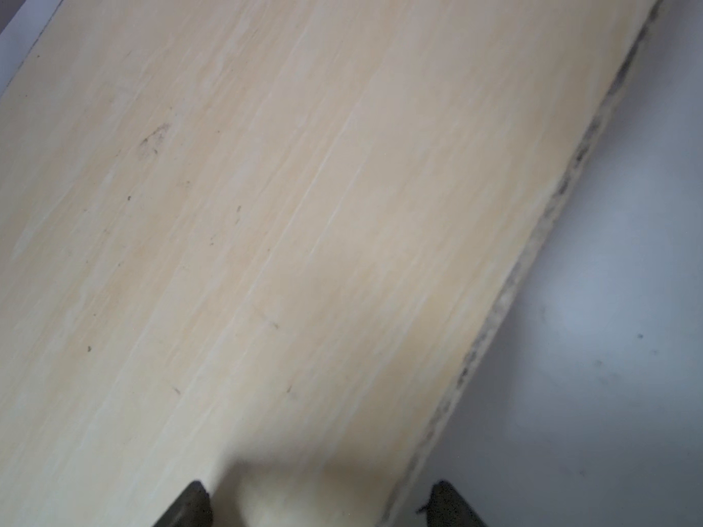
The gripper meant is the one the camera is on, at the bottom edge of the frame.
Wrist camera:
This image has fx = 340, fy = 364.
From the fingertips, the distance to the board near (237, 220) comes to 8.3 centimeters.
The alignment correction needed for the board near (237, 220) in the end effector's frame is 2.8 centimeters left and 6.0 centimeters up.
